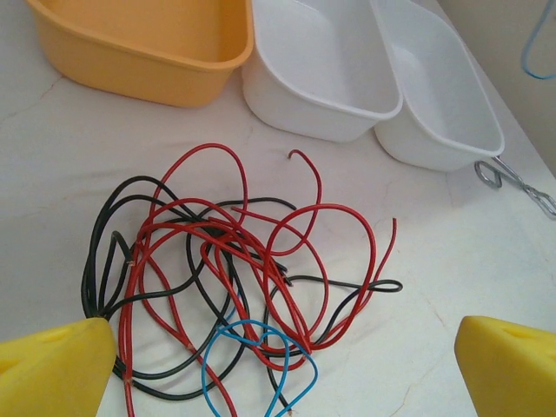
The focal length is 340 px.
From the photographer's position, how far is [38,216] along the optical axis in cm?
21.6

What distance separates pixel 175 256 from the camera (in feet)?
0.800

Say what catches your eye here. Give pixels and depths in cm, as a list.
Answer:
- pale marbled table (452, 261): 37.5 cm

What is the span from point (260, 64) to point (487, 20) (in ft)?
2.127

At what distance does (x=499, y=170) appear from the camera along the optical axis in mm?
508

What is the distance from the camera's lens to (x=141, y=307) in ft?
0.723

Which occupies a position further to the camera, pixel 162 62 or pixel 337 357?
pixel 337 357

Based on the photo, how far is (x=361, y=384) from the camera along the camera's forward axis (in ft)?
0.870

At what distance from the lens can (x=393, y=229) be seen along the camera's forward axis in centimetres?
34.5

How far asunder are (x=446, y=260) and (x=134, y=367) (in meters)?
0.319

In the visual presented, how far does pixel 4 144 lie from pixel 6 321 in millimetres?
116

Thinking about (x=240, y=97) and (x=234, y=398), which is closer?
(x=234, y=398)

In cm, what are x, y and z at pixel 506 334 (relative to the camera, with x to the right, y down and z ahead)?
(5.3, 2.9, 7.8)

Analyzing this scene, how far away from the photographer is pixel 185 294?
0.236 meters

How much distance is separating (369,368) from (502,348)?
223mm

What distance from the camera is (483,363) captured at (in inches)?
3.24

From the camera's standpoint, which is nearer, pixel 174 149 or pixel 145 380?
pixel 145 380

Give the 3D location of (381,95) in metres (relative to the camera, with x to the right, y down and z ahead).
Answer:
(0.111, -0.121, 0.367)
